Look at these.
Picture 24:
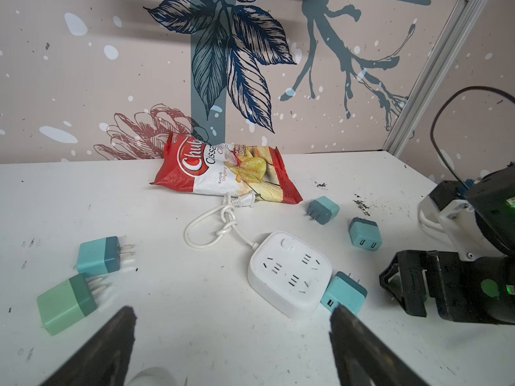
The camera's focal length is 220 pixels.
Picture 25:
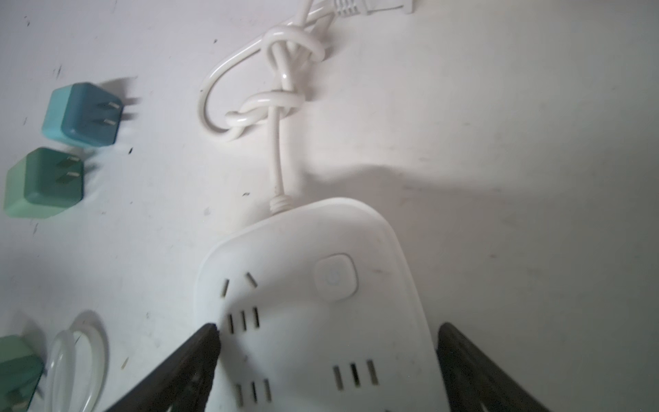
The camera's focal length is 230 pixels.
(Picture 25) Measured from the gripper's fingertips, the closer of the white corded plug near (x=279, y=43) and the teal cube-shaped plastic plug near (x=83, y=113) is the white corded plug.
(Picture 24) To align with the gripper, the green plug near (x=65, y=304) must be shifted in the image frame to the right.
